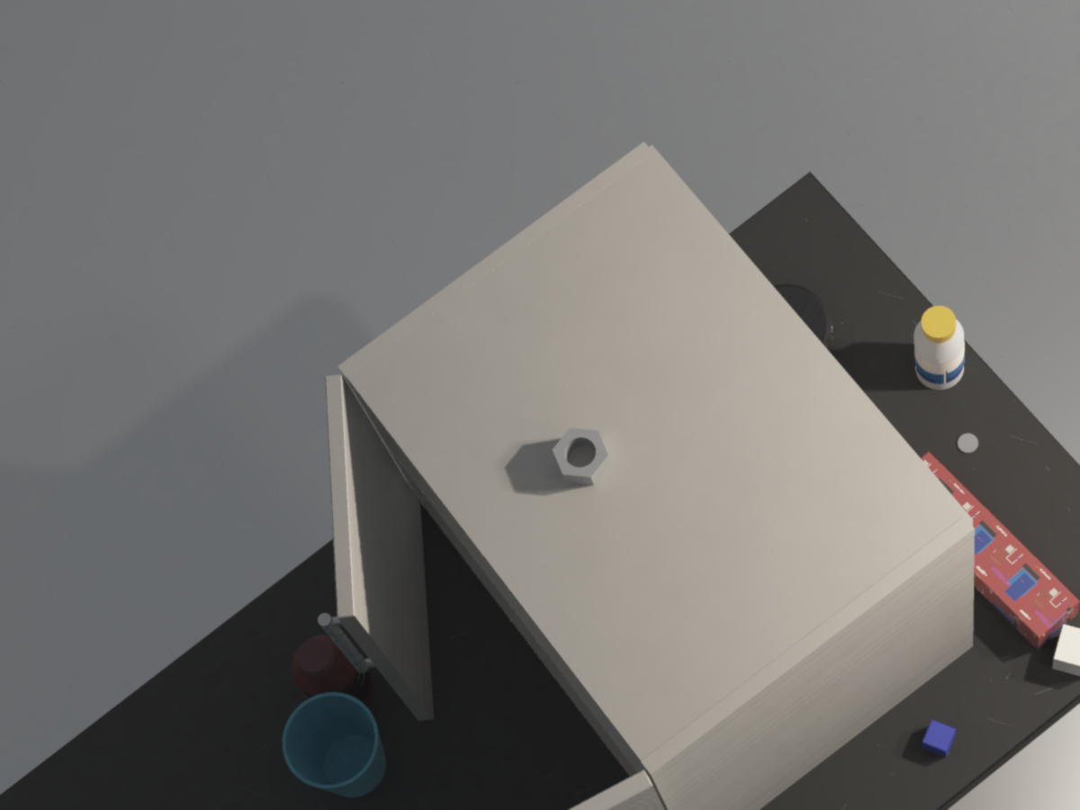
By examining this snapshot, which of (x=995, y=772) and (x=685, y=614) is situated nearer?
(x=685, y=614)

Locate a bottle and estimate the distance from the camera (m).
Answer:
(328, 670), 2.400 m

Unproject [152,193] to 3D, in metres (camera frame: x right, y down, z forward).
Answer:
(-0.486, -0.265, 3.471)

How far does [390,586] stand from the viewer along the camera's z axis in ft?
7.646

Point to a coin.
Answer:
(967, 443)

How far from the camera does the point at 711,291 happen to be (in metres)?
2.202

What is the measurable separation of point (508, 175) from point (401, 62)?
213 millimetres

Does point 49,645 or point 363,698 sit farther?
point 49,645

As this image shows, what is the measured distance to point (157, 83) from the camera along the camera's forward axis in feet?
11.560

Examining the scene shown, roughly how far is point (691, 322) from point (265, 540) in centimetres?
120.6

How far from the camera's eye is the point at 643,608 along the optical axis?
2.121 m

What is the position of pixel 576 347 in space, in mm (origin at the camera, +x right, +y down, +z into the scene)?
(29, -46, 2202)

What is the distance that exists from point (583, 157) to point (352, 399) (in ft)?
3.942

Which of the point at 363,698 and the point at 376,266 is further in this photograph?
the point at 376,266

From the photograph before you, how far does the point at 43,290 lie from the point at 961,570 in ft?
5.265

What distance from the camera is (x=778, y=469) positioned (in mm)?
2144

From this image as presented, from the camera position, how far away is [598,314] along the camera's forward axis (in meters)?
2.209

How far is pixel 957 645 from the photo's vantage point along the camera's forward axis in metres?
2.389

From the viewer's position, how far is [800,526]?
212.6 centimetres
